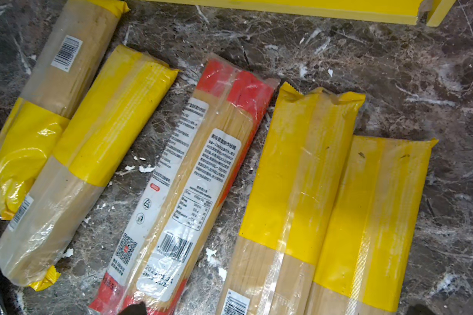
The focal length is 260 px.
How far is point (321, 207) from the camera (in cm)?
23.4
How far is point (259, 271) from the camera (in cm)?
23.9
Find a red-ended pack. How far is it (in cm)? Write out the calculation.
Location: (189, 185)
Opposite edges: (146, 185), (216, 217)
Apparent size = √((216 - 146)² + (217 - 185)²) = 77 px
Actual size ≈ 8.0 cm
Distance = focal length × actual size / apparent size = 260 × 8.0 / 77 = 27.0 cm
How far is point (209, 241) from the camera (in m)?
0.277
